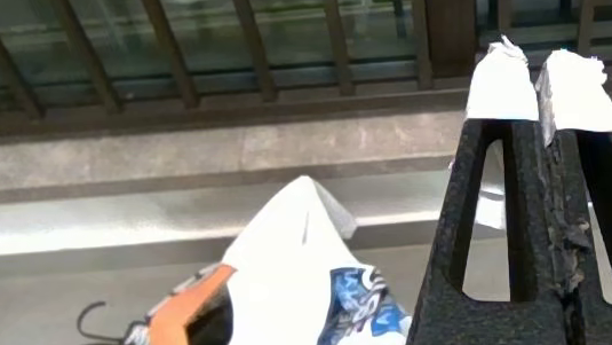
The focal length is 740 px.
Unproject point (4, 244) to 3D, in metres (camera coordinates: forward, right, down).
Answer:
(1.553, -0.543, 0.126)

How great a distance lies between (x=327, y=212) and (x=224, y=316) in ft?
0.663

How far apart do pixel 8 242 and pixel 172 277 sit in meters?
0.305

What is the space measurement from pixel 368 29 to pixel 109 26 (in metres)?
0.407

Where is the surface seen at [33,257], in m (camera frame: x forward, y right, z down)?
(1.555, -0.492, 0.151)

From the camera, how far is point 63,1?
1185 millimetres

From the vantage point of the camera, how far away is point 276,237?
1.092 m

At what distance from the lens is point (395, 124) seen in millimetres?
1270

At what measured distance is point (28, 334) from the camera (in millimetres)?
1526

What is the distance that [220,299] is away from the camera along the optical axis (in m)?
1.099

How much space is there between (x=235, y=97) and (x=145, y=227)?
13.28 inches

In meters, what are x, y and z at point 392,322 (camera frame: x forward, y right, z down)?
(0.903, 0.108, 0.177)

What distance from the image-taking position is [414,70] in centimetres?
125.4

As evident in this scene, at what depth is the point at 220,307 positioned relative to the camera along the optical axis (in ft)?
3.607

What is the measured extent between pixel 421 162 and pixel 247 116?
1.010 ft

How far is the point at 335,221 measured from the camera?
46.75 inches

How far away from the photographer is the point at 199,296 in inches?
42.32
